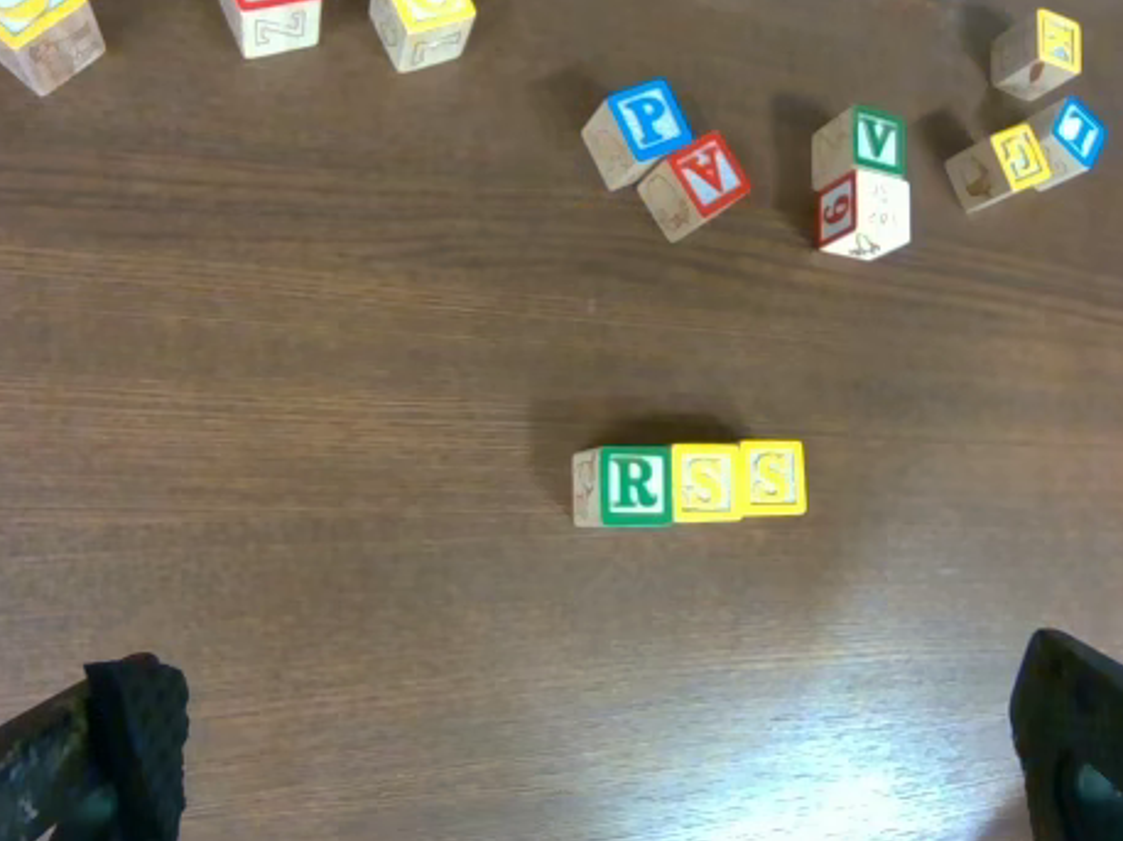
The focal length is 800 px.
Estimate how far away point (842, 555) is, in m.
0.368
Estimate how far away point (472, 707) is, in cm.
30.2
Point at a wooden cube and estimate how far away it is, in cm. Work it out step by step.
Location: (697, 182)
Opposite edges: (653, 212), (735, 158)
Size in the image = sqrt((735 - 653)^2 + (212 - 158)^2) = 98 px
True size: about 4.1 cm
Depth = focal length * true size / size in the image = 800 * 4.1 / 98 = 33.5 cm
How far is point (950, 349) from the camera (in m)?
0.407
